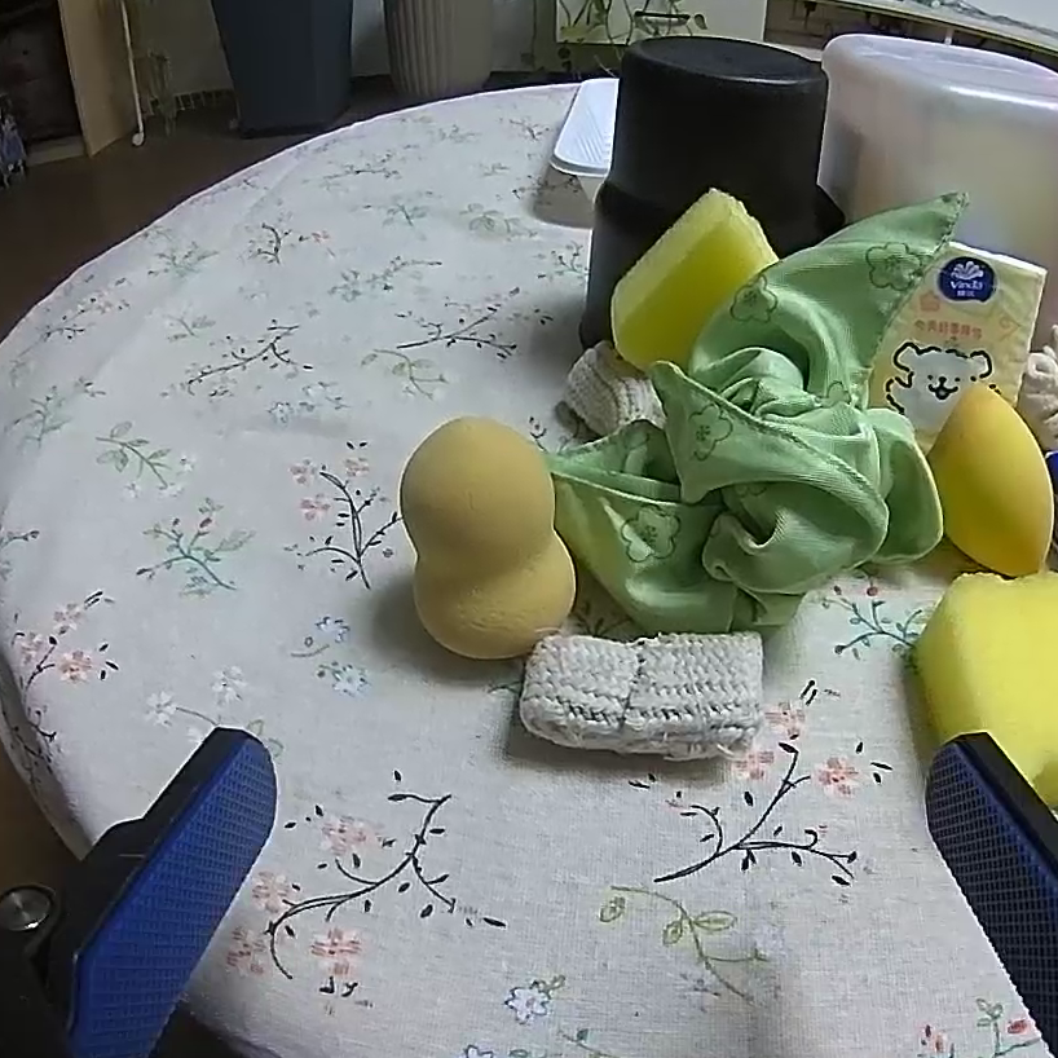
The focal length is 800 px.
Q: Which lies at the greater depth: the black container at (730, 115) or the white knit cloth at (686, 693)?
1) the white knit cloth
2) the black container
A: 2
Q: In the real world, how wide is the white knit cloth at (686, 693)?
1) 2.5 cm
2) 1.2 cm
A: 1
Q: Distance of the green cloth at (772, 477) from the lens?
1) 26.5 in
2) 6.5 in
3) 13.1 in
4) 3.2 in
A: 2
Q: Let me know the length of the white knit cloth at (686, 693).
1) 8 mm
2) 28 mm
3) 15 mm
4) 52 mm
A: 4
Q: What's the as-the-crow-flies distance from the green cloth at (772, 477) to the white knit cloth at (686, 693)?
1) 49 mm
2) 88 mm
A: 1
